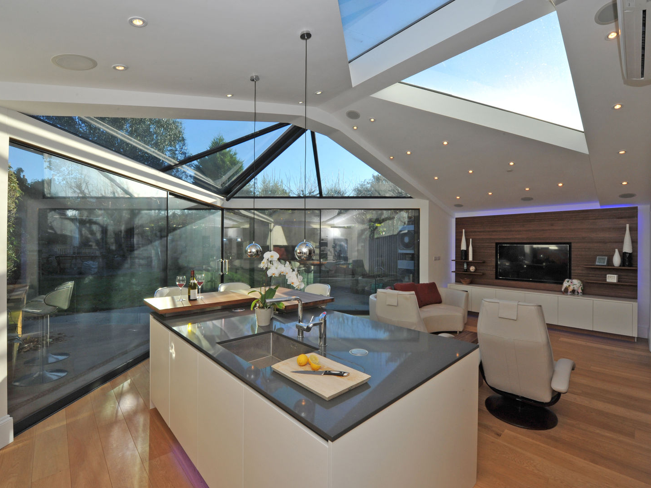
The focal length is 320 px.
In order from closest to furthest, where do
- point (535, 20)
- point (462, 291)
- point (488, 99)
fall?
point (535, 20), point (488, 99), point (462, 291)

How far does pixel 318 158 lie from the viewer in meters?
5.84

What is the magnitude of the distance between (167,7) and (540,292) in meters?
6.68

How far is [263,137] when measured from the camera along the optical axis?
470 cm

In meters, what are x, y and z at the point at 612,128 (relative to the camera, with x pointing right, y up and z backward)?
(2.89, 1.16, -3.09)

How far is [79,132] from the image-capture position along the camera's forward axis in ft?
10.3

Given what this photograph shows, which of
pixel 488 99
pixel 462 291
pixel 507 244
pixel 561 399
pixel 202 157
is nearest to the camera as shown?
pixel 561 399

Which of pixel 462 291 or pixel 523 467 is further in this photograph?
pixel 462 291

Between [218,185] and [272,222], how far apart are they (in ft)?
4.51

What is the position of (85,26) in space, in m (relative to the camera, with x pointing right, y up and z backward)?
(-1.24, 1.13, -1.72)

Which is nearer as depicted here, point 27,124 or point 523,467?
point 523,467

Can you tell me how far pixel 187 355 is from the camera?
2.10 metres

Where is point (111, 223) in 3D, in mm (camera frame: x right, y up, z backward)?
(-2332, 220, -3604)

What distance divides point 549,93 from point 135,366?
5.59 meters

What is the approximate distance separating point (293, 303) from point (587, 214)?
5730 mm

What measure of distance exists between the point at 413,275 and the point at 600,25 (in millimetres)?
5072

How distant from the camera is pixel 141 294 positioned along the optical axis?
4101 millimetres

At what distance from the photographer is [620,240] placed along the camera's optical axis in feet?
17.1

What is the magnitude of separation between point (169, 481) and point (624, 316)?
633cm

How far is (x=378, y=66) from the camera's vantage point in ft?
8.88

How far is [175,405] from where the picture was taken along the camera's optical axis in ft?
7.50

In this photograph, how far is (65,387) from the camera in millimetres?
3035
